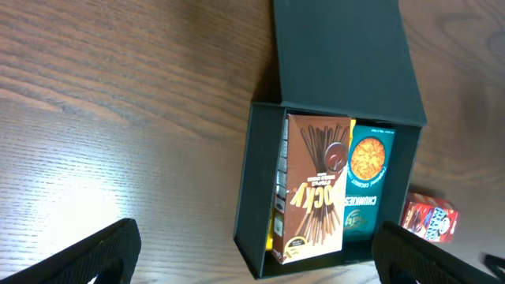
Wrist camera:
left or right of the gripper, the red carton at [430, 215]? Right.
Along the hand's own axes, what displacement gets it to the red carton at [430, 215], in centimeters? 28.8 centimeters to the right; 21.9 centimeters down; 25.1 centimeters forward.
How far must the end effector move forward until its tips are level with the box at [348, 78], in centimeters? Roughly 20.6 centimeters.
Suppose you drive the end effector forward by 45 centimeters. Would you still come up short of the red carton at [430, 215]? No.
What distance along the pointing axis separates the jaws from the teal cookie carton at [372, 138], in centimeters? Roughly 23.0 centimeters.
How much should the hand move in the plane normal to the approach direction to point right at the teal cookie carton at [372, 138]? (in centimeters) 15.4 centimeters to the right; 6.9 centimeters down.
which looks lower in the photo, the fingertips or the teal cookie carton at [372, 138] The fingertips.
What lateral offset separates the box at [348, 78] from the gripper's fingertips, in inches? 4.0 inches to the right.
